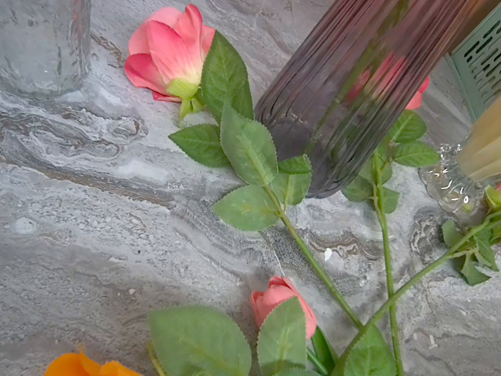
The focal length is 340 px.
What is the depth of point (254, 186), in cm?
24.9
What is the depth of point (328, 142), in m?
0.249
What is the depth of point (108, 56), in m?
0.274
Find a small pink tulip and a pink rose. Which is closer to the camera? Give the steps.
Small pink tulip: pixel (172, 41), depth ~ 24.7 cm
Pink rose: pixel (280, 290), depth ~ 21.9 cm
Comparison: 21.9 < 24.7
Closer to the camera: pink rose
